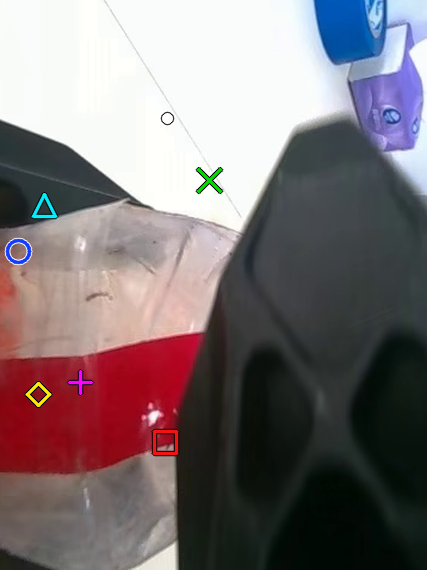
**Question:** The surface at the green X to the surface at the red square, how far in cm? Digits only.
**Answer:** 26.3

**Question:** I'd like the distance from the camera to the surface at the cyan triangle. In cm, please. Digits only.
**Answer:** 6.2

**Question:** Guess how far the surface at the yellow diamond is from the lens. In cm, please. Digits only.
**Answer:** 5.8

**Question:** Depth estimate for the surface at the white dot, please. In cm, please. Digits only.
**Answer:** 27.4

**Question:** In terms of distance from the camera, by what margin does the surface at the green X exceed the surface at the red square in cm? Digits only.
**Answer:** 24.7

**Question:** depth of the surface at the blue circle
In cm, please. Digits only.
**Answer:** 6.2

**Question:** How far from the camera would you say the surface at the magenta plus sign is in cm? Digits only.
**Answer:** 5.7

